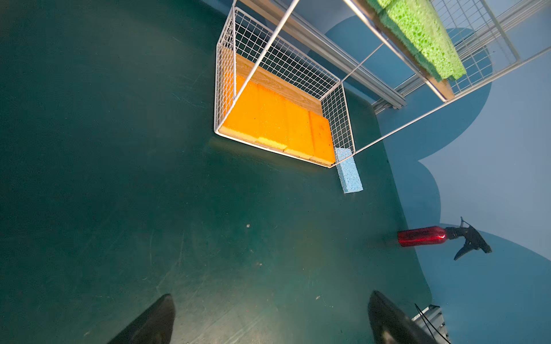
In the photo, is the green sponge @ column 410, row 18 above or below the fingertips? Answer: above
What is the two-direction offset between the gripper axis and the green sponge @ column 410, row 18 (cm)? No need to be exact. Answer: right by 12, then up by 14
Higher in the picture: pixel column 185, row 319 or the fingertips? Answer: the fingertips
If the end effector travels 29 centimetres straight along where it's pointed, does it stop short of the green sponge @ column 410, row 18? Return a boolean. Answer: false
